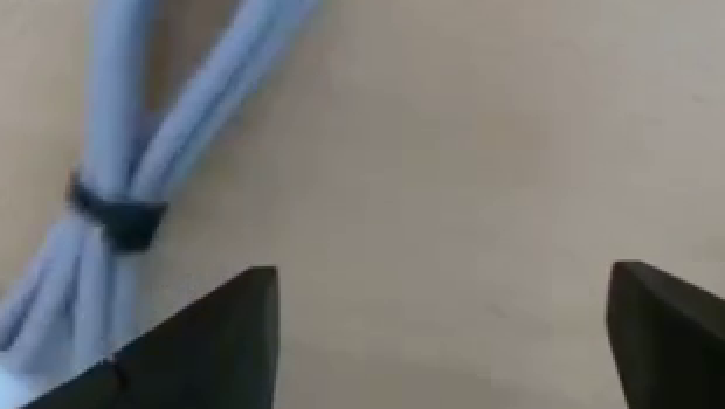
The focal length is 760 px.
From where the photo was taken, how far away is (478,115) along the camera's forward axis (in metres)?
0.126

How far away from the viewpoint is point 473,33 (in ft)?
0.393

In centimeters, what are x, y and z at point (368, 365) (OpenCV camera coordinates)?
(0.1, 3.0, 14.4)

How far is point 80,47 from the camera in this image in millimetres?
113

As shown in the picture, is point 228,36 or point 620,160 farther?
point 620,160

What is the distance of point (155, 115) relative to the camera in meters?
0.116

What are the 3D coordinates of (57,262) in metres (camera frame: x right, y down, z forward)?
(-0.048, 0.009, 0.121)

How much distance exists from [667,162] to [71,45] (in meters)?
0.101

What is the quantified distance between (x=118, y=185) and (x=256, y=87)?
1.01 inches

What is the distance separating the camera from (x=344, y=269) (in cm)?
13.5

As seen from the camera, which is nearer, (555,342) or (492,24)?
(492,24)

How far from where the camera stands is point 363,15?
0.117 metres

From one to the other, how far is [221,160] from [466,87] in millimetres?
42

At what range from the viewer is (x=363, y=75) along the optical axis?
0.121 meters

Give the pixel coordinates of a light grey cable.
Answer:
(181,45)

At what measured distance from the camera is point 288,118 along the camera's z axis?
0.122 meters

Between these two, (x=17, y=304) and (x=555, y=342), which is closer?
(x=17, y=304)

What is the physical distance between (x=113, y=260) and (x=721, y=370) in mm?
88
